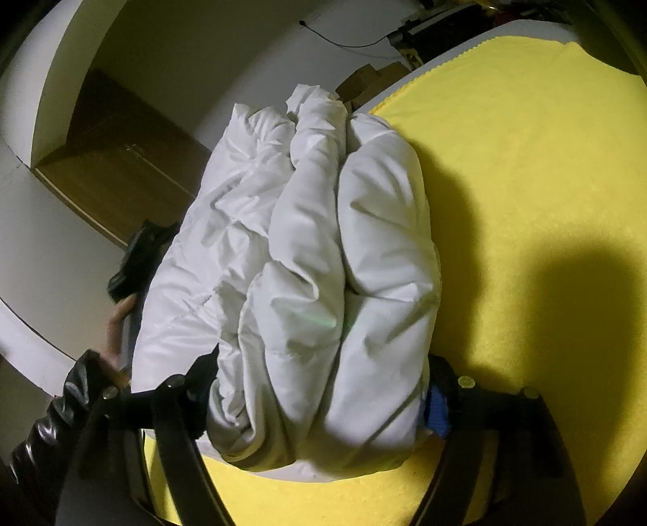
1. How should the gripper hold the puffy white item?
Pinch a thick fold of the fabric firmly and lift slowly so it doesn't slip or unfold.
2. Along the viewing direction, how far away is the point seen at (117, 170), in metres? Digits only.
1.011
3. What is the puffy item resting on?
A yellow surface
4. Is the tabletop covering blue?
No, it's yellow
